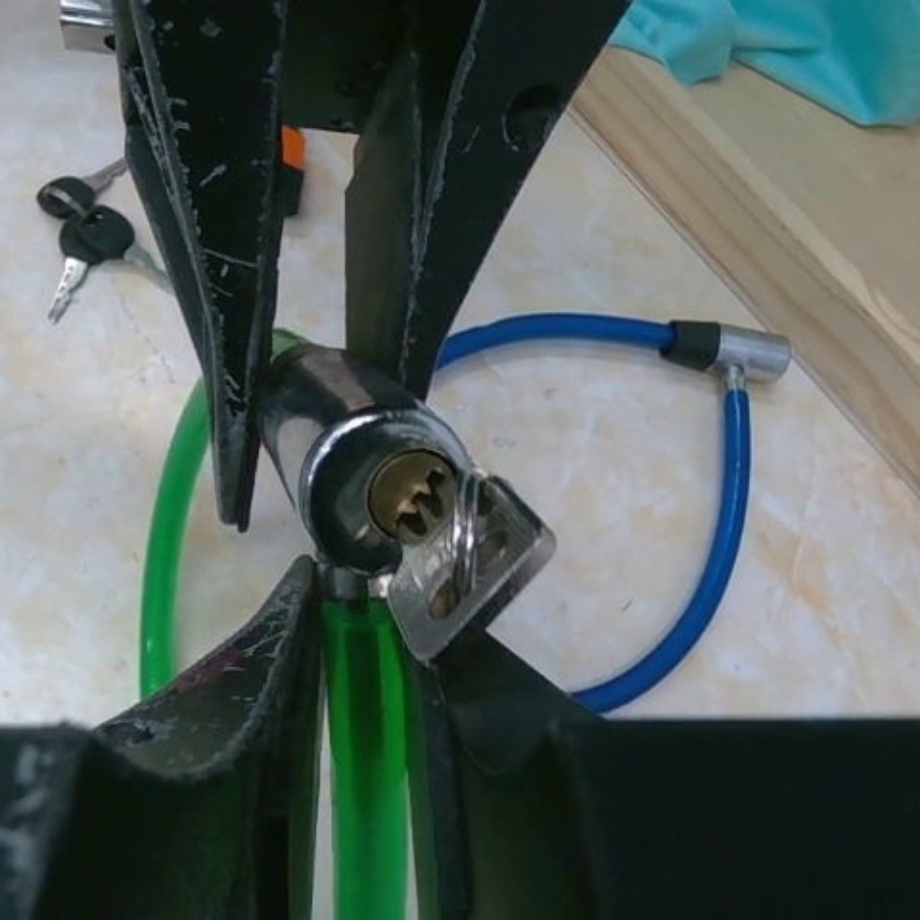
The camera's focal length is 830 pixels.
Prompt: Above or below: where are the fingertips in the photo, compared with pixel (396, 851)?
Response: In the photo, the fingertips are above pixel (396, 851).

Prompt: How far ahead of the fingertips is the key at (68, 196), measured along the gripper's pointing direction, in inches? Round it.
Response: About 10 inches along the axis.

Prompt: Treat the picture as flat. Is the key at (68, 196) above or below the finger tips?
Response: The key at (68, 196) appears above the finger tips in the picture.

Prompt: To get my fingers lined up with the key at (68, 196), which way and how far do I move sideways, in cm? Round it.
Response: About 14 centimeters left, I think.

